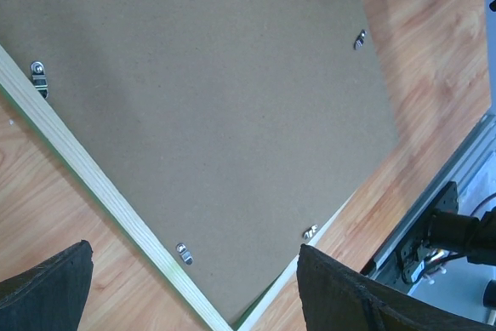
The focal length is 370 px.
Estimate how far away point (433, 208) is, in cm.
61.3
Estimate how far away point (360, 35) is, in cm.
43.0
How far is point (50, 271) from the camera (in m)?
0.11
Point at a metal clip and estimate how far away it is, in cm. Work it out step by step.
Location: (37, 67)
Endpoints: (36, 61), (41, 95)
Apparent size = sqrt((41 - 36)**2 + (95 - 61)**2) = 34 px
True size ~ 2.2 cm
Distance from the camera = focal length * true size / apparent size = 370 * 2.2 / 34 = 23.9 cm
